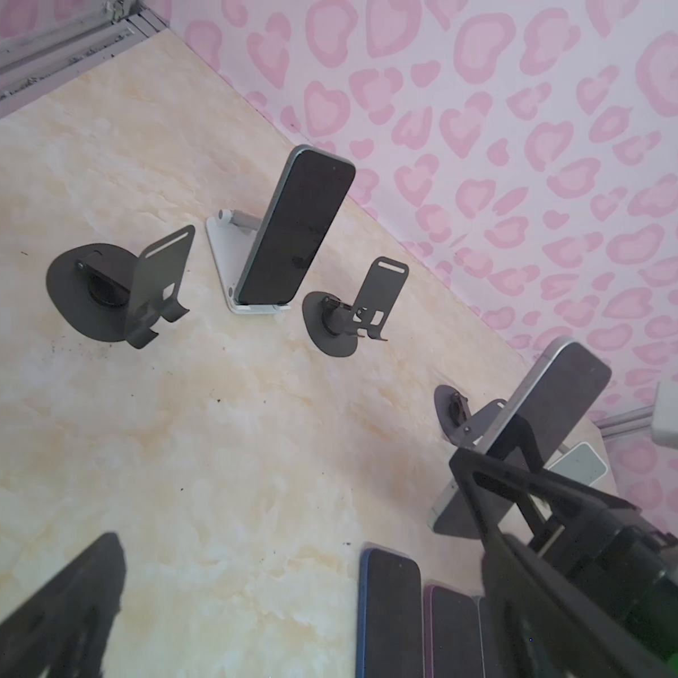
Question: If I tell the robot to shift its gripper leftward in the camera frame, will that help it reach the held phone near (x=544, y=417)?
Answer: No.

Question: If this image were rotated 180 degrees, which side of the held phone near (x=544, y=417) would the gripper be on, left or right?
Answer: Right.

